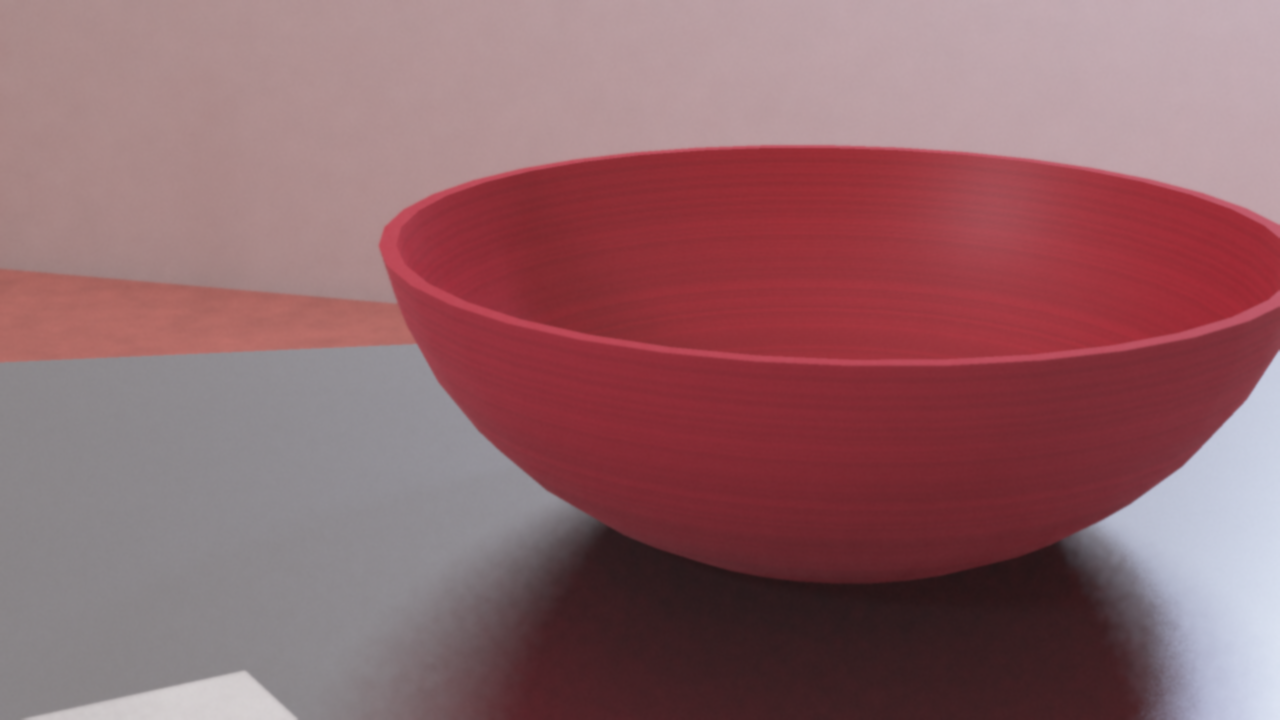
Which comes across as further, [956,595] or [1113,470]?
[956,595]

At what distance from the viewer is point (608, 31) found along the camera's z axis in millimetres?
3344

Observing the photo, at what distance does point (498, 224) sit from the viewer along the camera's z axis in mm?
465

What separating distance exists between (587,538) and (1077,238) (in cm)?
12.3

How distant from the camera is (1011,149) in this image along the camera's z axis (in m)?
3.221

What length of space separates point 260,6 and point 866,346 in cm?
310.6

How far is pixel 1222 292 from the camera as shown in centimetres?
43.9

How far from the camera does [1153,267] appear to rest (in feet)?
1.510

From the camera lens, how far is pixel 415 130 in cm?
347.1

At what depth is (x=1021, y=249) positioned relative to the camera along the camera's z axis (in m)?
0.483

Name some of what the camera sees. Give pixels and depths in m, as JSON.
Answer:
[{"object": "bowl", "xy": [844, 291], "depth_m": 0.492}]

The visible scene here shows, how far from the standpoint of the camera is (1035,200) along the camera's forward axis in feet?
1.584

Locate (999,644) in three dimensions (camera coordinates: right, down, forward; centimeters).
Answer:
(5.7, 4.5, 37.9)

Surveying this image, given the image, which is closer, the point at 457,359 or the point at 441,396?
the point at 457,359

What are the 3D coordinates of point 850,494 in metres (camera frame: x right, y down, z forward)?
(0.032, 0.020, 0.361)

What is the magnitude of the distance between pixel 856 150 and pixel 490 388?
143 mm

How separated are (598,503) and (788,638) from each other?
3.7 centimetres

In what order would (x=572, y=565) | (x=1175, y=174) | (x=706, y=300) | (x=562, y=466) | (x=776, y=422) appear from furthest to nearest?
(x=1175, y=174) > (x=706, y=300) > (x=572, y=565) > (x=562, y=466) > (x=776, y=422)
